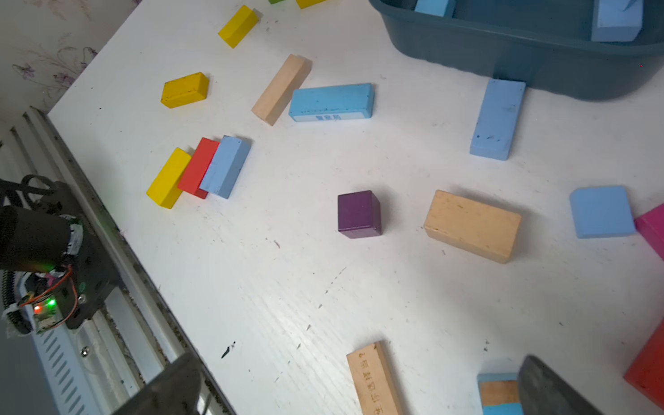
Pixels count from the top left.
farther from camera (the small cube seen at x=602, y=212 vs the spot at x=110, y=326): the spot at x=110, y=326
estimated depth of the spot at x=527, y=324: 7.8 inches
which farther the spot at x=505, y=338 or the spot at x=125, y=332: the spot at x=125, y=332
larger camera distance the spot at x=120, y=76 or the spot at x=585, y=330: the spot at x=120, y=76
